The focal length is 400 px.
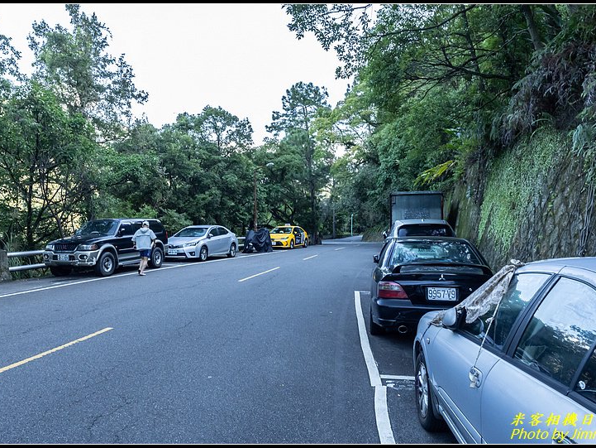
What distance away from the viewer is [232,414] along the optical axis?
3578mm

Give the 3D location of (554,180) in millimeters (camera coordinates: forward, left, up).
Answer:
(8722, -5415, 910)

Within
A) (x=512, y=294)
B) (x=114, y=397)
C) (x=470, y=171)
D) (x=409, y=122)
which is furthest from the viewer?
(x=470, y=171)

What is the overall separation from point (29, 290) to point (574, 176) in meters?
12.7

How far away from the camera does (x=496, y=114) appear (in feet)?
38.1

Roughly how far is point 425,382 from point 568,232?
5849mm

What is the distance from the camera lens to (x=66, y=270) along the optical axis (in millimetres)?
13785

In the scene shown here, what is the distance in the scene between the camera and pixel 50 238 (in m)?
17.6

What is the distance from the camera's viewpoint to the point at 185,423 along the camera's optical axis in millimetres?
3387

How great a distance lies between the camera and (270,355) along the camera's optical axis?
17.2ft

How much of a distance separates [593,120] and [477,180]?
8590 mm

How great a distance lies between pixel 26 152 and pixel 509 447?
16619mm

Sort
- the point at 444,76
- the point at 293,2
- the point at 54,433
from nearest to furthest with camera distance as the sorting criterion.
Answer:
the point at 54,433
the point at 293,2
the point at 444,76

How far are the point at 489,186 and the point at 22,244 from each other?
59.0 ft

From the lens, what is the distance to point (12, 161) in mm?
13843

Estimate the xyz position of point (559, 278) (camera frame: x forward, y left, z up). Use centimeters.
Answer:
(222, -140, -29)

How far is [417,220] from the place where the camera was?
12.3 m

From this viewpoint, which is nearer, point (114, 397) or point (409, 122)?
point (114, 397)

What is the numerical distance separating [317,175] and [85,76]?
2779 centimetres

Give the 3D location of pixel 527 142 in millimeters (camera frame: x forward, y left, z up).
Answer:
(10528, -5874, 2096)

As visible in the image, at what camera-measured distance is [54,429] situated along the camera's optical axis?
127 inches

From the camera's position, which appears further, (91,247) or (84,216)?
(84,216)

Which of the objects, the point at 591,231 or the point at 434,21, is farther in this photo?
the point at 434,21
